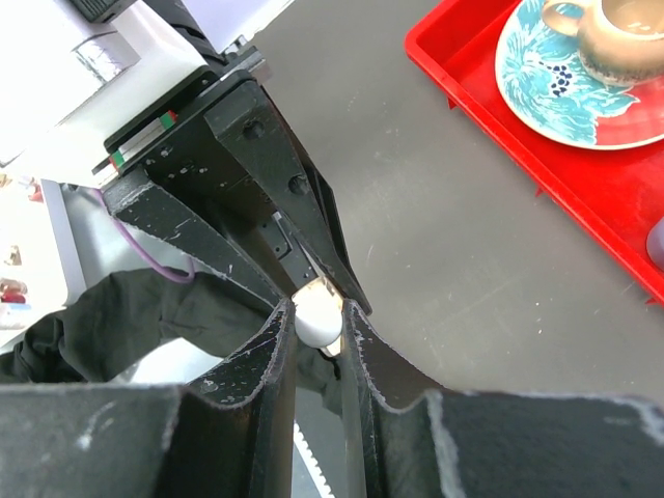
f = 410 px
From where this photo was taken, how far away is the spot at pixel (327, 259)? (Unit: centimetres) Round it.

About 19cm

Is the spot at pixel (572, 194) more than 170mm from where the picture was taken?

Yes

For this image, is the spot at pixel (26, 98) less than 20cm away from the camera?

Yes

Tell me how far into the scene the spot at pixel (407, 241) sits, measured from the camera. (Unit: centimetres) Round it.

About 49cm

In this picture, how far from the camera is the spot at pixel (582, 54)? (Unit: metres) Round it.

About 0.40m

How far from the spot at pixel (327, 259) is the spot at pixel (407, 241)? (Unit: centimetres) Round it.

About 31cm

